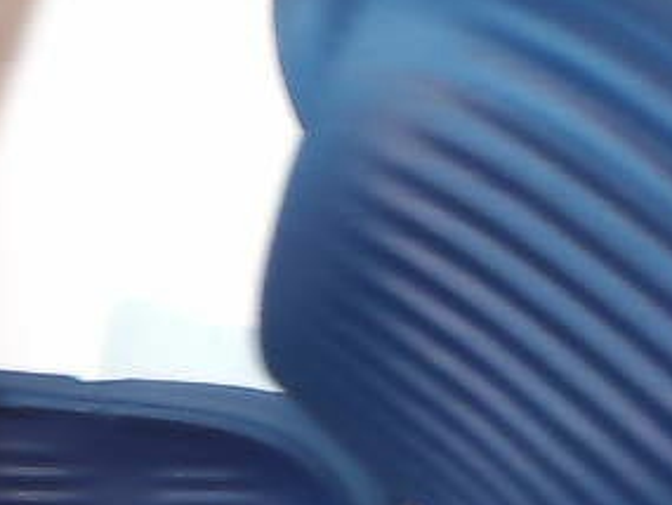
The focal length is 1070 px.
**Of pixel [564, 263] and pixel [5, 433], is the latter farther from the camera?**
yes

**I want to know how far pixel [251, 57] is from the camera.**
Approximately 37.9 cm.

**which of pixel [220, 492] and pixel [206, 100] does the camera see from farther away**
pixel [206, 100]

**What distance is there between pixel [258, 119] and pixel [206, 100]?**
I'd say 5.0 cm.

**Checking: how far is pixel [326, 411] from my camera right now?**
Pixel [326, 411] sits about 16.0 cm away.

**how far apart pixel [326, 411] and pixel [220, 492]**
That's roughly 13.1 cm.

